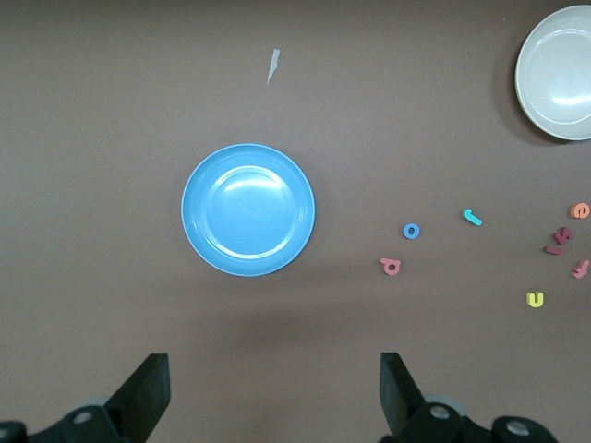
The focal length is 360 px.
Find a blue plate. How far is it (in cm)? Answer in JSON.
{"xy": [247, 207], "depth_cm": 54.9}
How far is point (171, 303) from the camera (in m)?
0.561
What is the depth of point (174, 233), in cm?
55.3
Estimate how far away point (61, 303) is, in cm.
55.4
